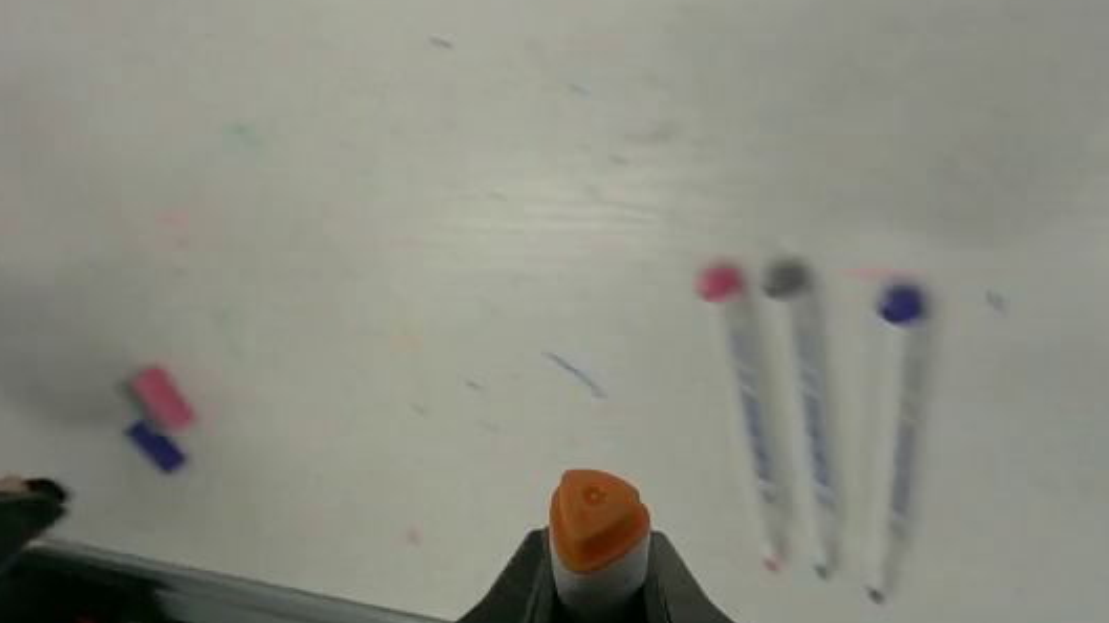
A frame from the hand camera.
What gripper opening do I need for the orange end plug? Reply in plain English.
Close to 0.5 in.
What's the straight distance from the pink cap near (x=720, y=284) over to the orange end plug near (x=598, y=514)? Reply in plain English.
That's roughly 6.6 in.
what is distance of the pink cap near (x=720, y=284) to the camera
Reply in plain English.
The pink cap near (x=720, y=284) sits about 10.3 in away.
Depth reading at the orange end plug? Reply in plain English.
Approximately 4.1 in.
